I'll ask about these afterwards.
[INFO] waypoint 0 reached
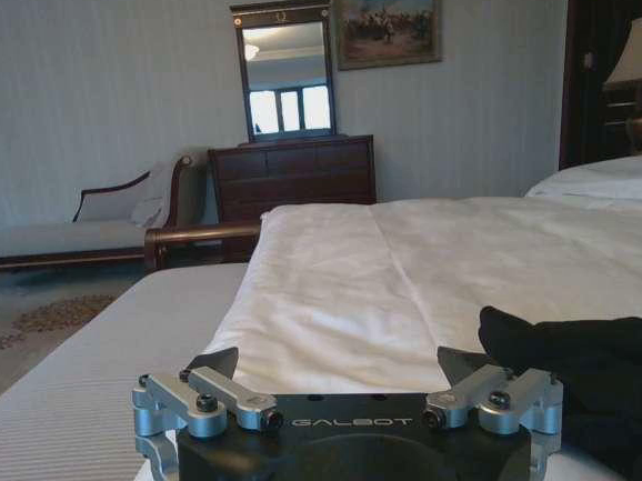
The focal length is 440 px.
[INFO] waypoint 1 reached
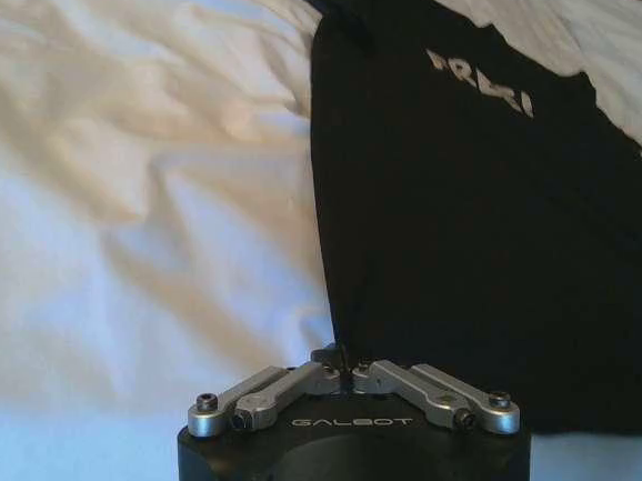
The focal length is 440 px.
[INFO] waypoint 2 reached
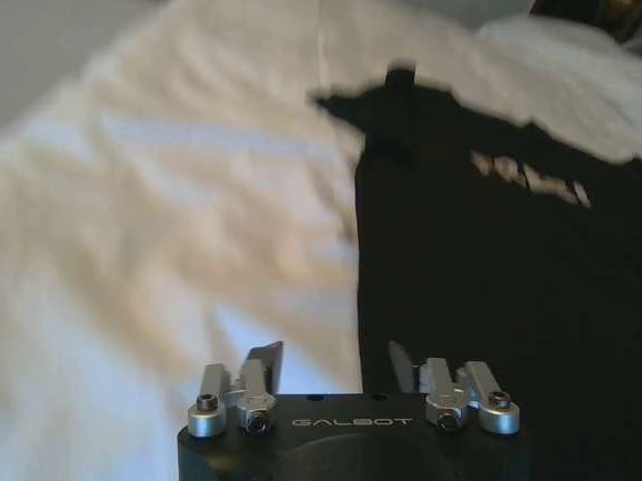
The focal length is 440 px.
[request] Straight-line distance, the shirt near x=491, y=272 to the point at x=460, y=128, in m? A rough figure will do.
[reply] Approximately 0.3 m.
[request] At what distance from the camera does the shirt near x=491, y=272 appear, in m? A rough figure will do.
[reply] Approximately 0.4 m.
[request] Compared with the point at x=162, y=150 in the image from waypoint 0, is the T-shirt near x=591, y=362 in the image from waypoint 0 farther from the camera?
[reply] No.
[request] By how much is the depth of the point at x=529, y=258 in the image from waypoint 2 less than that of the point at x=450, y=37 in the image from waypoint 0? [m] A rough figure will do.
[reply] 2.9 m.
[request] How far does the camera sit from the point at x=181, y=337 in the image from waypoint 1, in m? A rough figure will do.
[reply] Approximately 0.2 m.
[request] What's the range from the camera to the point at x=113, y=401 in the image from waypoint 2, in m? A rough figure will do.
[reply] Approximately 0.2 m.
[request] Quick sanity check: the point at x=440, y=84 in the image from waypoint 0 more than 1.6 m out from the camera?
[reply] Yes.
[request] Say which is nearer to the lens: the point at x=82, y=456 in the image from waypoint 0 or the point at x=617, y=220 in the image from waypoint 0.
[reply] The point at x=82, y=456 in the image from waypoint 0.
